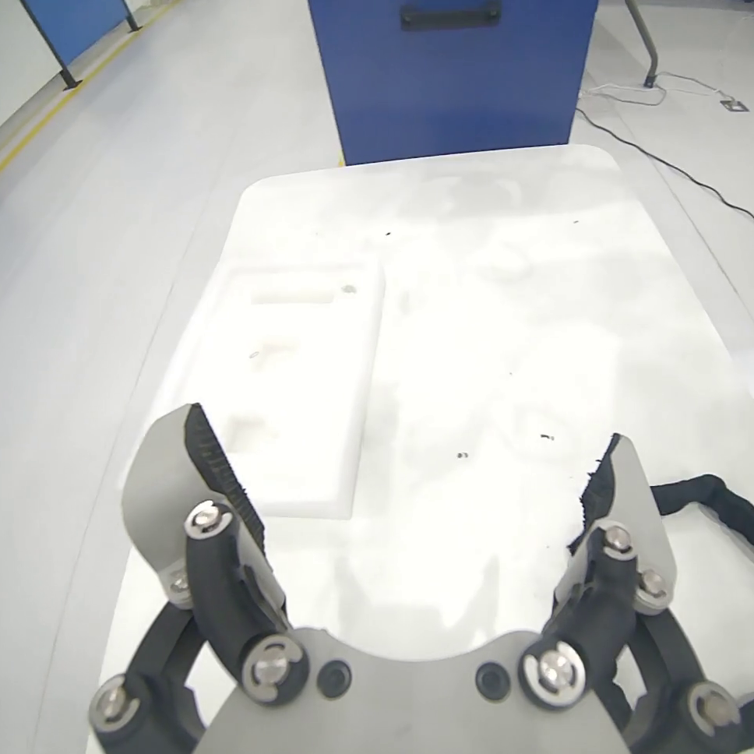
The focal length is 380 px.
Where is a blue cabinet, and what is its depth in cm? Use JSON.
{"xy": [449, 72], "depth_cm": 54.5}
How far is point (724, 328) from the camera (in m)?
1.148
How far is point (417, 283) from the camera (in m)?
0.460
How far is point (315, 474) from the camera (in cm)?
30.2
